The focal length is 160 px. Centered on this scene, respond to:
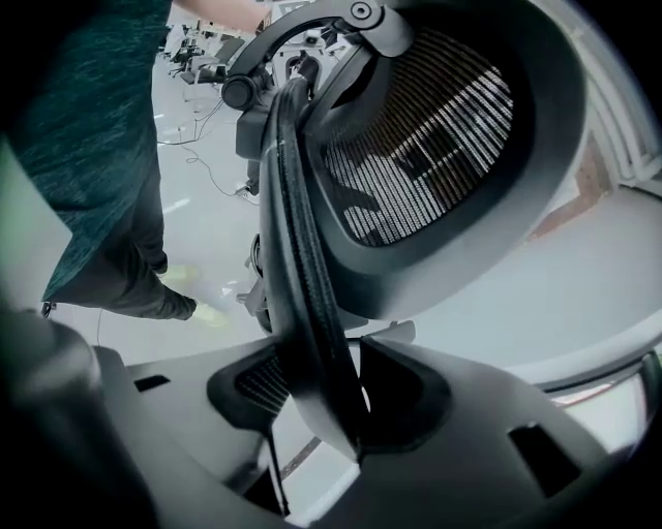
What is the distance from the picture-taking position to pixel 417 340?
108.9 cm

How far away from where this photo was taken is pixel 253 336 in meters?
0.874

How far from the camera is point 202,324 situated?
28.61 inches

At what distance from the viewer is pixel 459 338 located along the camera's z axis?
0.803 meters

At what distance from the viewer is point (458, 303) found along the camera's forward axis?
1078 millimetres

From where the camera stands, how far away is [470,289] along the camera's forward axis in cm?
108.9
